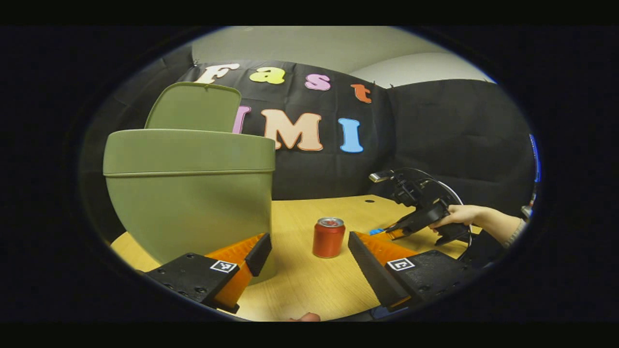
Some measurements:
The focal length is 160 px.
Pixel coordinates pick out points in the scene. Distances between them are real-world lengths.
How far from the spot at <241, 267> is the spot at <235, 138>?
0.132 meters.
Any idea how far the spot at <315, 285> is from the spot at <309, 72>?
1.257 meters.
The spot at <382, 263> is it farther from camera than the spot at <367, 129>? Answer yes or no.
No.
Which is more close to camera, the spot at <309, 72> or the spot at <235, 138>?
The spot at <235, 138>.
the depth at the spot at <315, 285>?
0.208 meters.
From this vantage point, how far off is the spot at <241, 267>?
0.077 meters.
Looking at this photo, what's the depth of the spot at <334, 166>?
0.894 meters.
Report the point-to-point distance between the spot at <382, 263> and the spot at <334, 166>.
0.833 meters.
